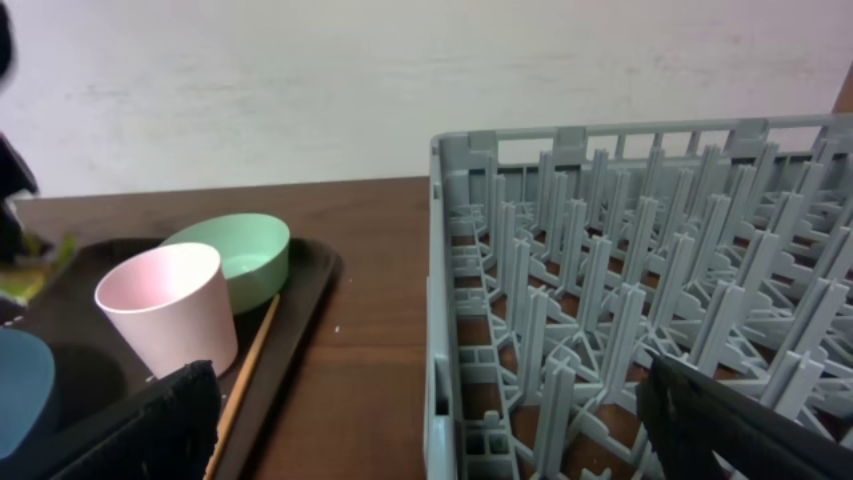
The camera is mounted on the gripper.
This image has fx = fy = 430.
<question>If the mint green bowl at (247, 235) were knocked straight sideways toward the farther of the photo's left and right edges, which edge would it head for, right or left?</question>
<answer>right</answer>
<question>Swiping the pink cup at (157, 311) toward the gripper: left or right, from the camera's view?</question>
<answer>right</answer>
<question>To slide the mint green bowl at (247, 235) toward the centre of the photo, which side of it should I push, right or left?</question>
<answer>left</answer>
